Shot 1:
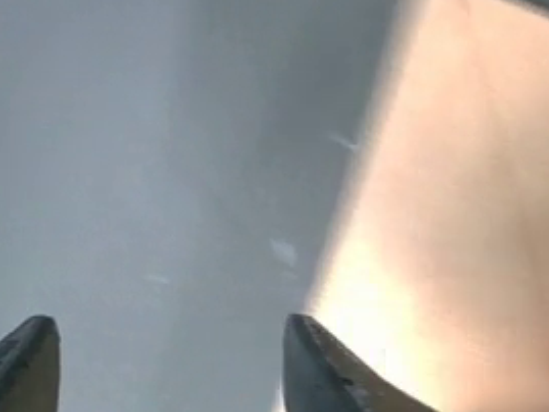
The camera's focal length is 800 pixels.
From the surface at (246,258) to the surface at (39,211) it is 12 centimetres.
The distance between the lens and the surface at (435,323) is 17 centimetres.
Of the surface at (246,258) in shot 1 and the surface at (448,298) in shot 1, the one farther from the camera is the surface at (246,258) in shot 1.
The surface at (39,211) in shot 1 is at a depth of 31 centimetres.
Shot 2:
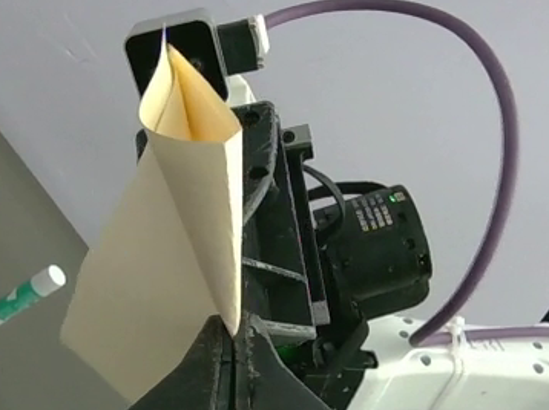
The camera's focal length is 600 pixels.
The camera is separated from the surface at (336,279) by 32 centimetres.
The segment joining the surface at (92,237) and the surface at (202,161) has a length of 66 centimetres.
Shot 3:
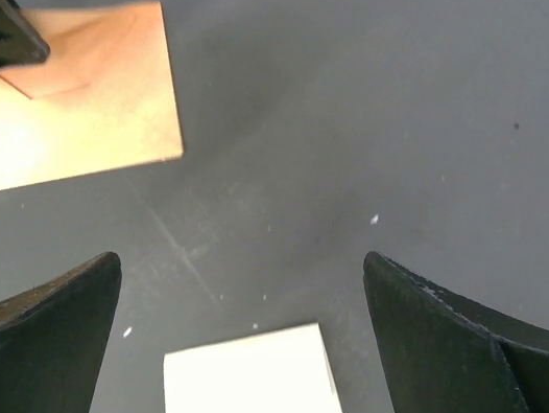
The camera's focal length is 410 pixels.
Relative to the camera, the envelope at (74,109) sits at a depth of 28 centimetres.
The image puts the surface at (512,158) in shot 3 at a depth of 27 centimetres.
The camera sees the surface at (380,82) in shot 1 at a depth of 17 centimetres.
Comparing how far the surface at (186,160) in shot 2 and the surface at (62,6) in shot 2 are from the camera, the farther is the surface at (62,6) in shot 2.
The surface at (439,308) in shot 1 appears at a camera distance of 17 centimetres.
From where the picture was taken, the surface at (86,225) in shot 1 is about 28 centimetres away.
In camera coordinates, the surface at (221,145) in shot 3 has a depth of 28 centimetres.
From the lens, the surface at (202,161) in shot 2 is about 12 centimetres away.
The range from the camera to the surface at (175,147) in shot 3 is 28 centimetres.
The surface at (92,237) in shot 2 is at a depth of 74 centimetres.
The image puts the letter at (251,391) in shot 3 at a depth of 26 centimetres.
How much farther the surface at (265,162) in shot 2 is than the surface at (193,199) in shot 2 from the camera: 11 centimetres.
